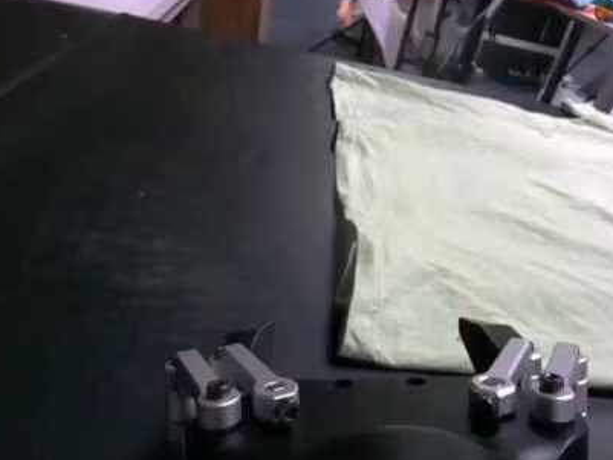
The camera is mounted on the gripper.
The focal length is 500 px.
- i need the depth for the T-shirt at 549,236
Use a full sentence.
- Along the camera's viewing axis, the T-shirt at 549,236 is 36.9 cm out.
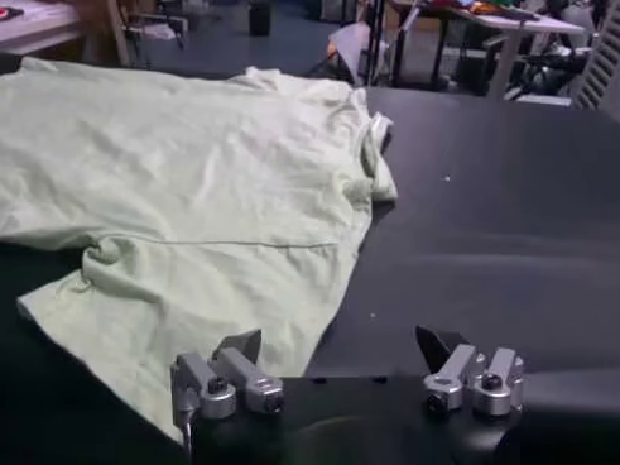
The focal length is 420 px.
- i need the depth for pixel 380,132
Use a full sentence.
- Along the camera's viewing axis, pixel 380,132 is 47.8 cm out.
